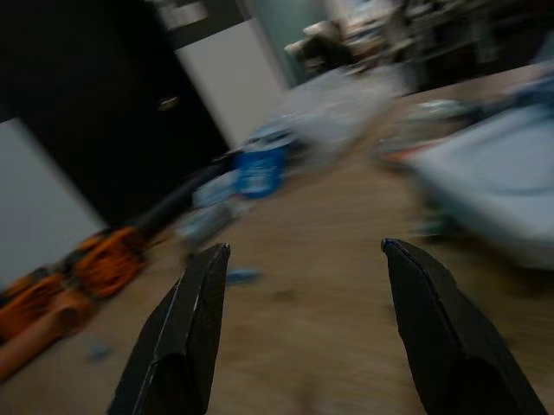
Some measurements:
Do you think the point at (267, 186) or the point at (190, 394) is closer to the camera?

The point at (190, 394)

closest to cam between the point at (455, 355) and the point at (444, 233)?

The point at (455, 355)

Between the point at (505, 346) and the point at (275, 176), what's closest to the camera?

The point at (505, 346)

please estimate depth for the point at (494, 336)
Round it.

0.07 meters

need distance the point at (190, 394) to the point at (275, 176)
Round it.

0.51 meters

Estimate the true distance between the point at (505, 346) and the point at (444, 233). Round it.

0.22 meters

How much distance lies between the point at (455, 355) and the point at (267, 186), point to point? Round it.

0.50 meters

